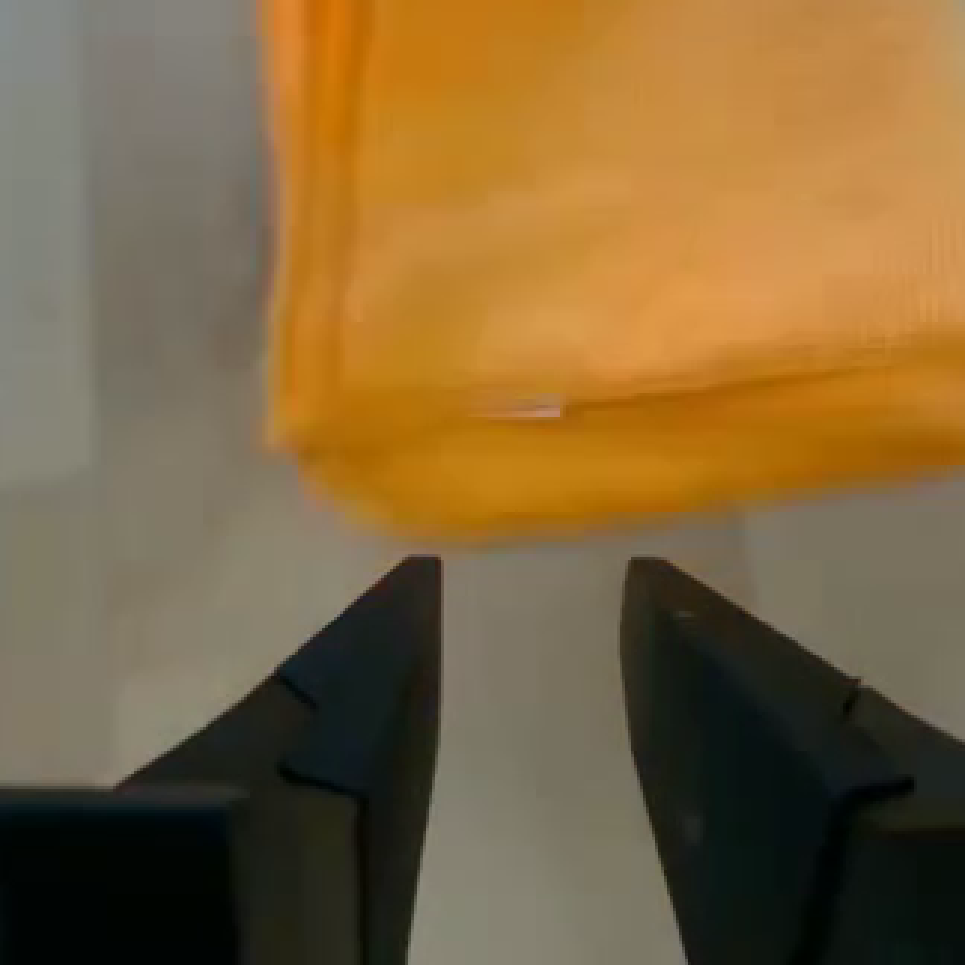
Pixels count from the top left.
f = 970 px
What is the current distance between the fingertips and the orange towel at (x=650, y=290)? A rough figure will do.
10 centimetres
